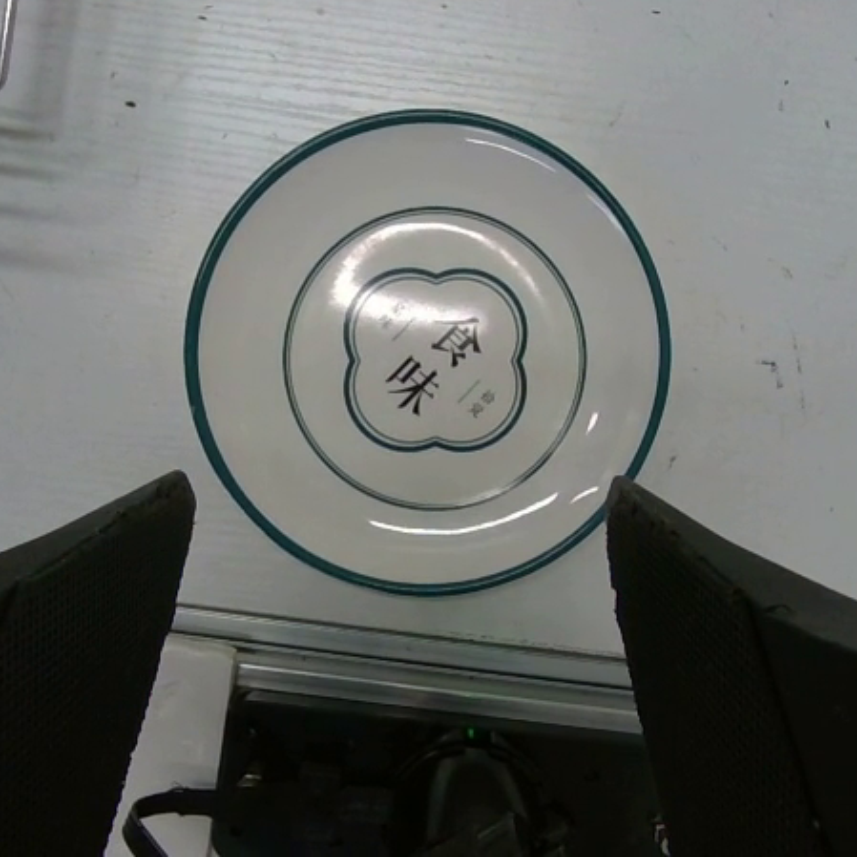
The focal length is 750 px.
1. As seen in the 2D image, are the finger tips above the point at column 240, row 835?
yes
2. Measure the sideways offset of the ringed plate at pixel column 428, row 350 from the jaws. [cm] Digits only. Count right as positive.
0.6
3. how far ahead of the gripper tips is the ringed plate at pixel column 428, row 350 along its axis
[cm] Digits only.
11.9
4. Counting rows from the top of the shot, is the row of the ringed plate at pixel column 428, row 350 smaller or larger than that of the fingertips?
smaller
